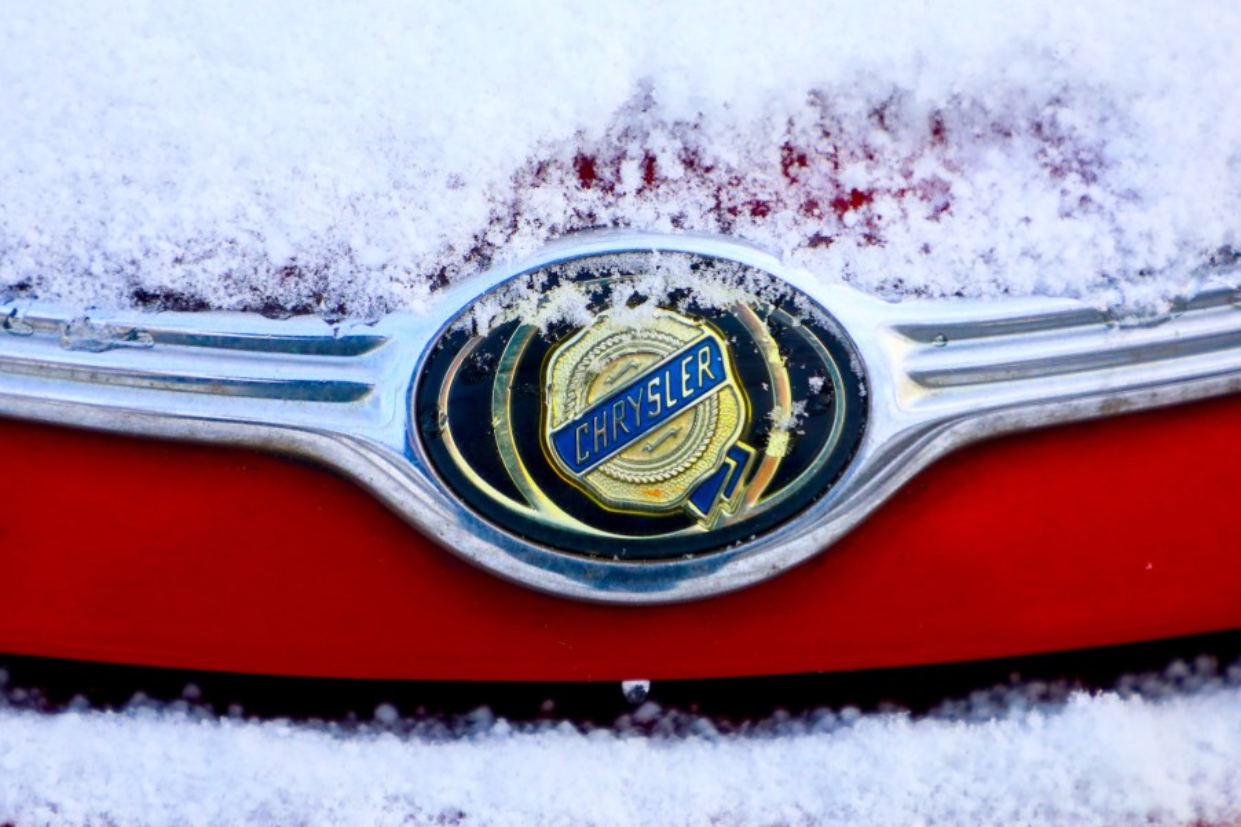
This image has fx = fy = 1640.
the oval badge located at [640, 405] / point [1057, 523] distance: 8 cm
line length point [870, 482] to the gold seal located at [641, 410]: 4 cm
range to point [1057, 523]: 29 cm
lens-to-oval badge located at [640, 405] distance: 27 cm
the gold seal camera distance: 27 cm
point [487, 101] camera depth: 27 cm
point [809, 77] distance from point [487, 101]: 5 cm
